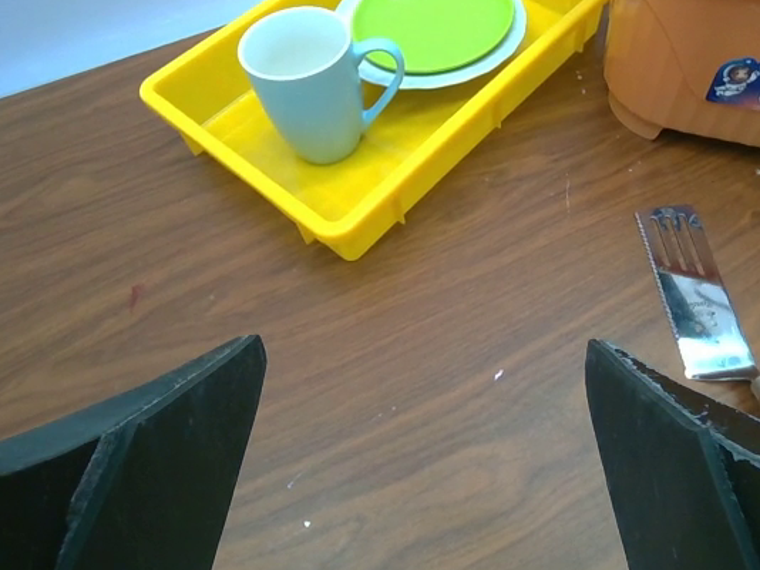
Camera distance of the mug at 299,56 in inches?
16.7 in.
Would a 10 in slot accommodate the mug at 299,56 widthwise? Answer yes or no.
Yes.
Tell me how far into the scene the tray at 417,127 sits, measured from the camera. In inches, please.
19.3 in.
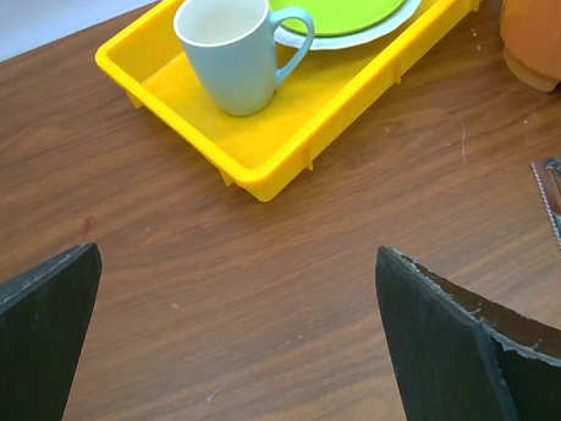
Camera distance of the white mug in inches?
16.7 in.
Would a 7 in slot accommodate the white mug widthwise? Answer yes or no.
Yes.
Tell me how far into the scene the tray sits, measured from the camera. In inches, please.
17.6 in.
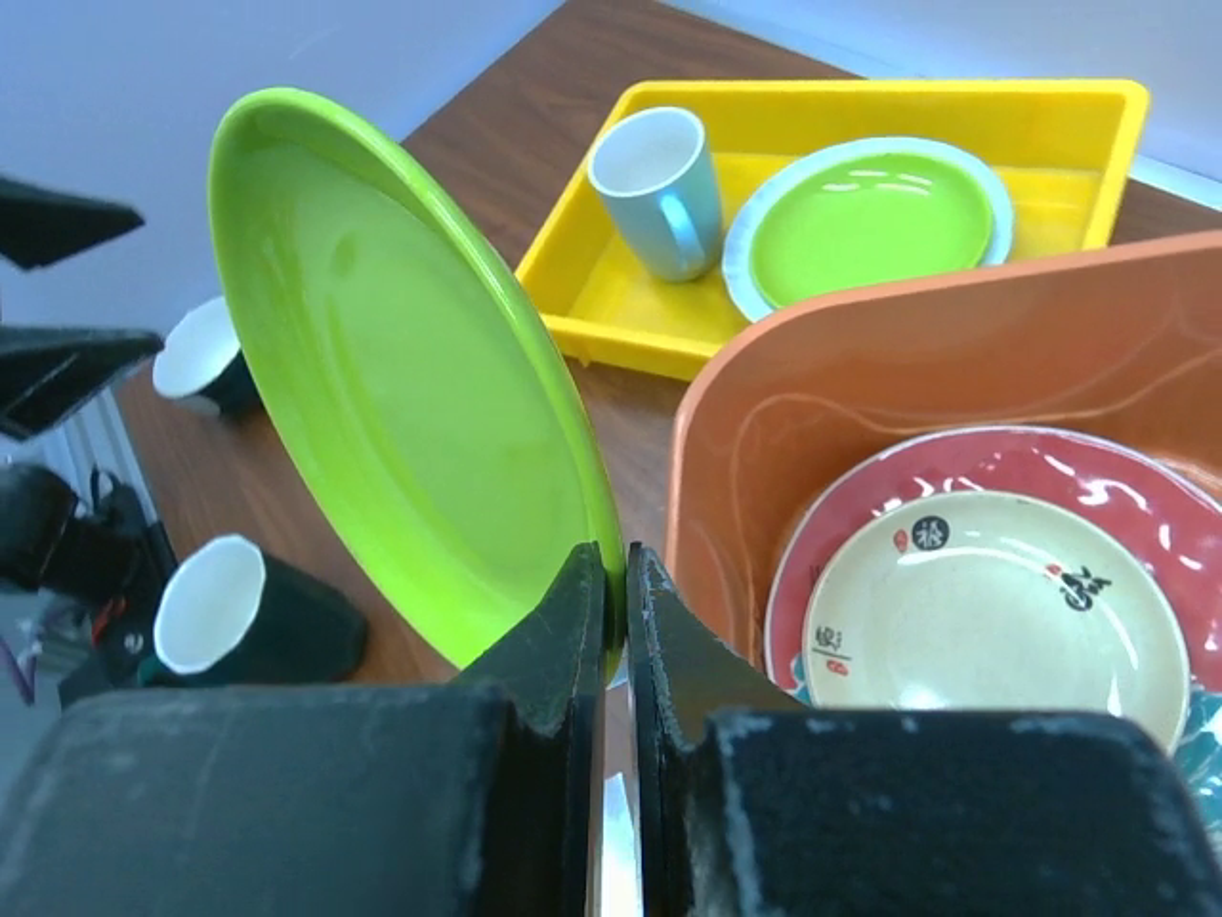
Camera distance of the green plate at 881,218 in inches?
19.3 in.
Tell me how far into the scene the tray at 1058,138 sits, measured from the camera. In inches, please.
18.9 in.
